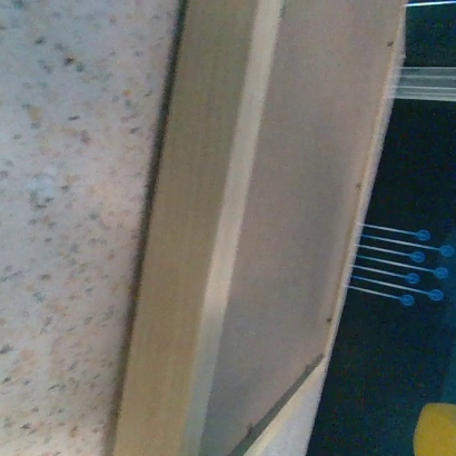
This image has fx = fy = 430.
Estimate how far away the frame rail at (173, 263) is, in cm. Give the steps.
Real size ~ 3.0 cm
Edges: (143, 258), (231, 274)
Size in the image = sqrt((231 - 143)**2 + (274 - 258)**2) = 89 px
Distance from the camera = focal length * real size / size in the image = 430 * 3.0 / 89 = 14.5 cm
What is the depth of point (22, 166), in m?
0.100
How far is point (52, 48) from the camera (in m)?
0.100
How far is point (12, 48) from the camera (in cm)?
9.2
